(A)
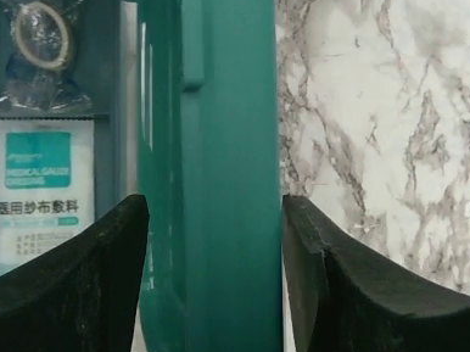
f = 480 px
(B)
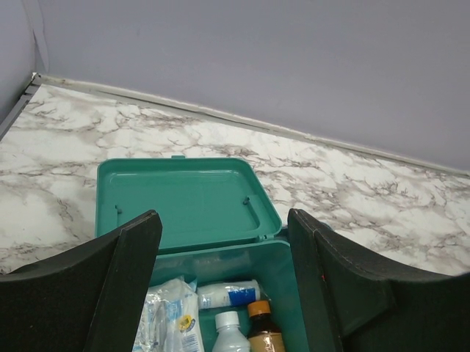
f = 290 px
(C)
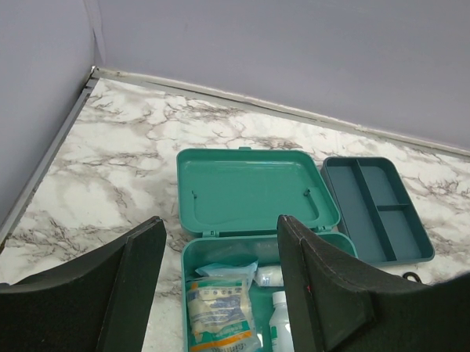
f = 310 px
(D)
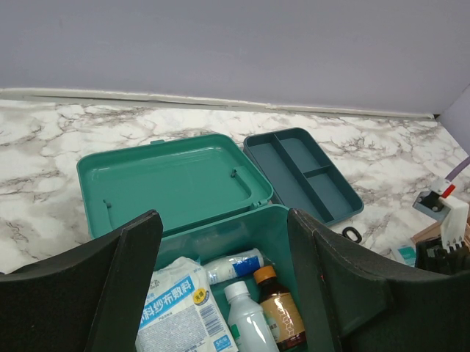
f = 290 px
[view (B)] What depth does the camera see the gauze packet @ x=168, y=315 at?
Its depth is about 29.7 centimeters.
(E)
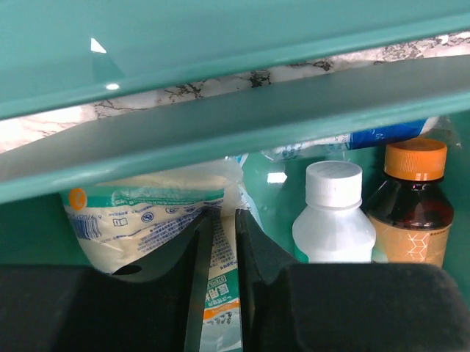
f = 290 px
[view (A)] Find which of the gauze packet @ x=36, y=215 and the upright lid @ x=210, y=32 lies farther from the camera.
The gauze packet, it's more distant.
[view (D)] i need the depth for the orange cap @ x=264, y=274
The camera is 37.9 centimeters from the orange cap @ x=264, y=274.
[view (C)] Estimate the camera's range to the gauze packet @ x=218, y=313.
Around 37.2 centimeters.
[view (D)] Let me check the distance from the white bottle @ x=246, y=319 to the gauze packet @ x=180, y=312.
Somewhere around 8.3 centimeters.
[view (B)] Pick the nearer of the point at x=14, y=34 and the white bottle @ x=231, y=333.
The nearer one is the white bottle @ x=231, y=333.
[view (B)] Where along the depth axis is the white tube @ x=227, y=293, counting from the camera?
Depth: 37.4 centimeters.
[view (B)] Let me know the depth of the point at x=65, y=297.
Approximately 6.6 centimeters.
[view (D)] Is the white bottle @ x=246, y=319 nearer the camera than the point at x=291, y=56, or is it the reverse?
The white bottle @ x=246, y=319, by the look of it.
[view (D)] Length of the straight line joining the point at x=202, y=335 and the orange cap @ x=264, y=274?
Roughly 12.1 centimeters in a straight line.
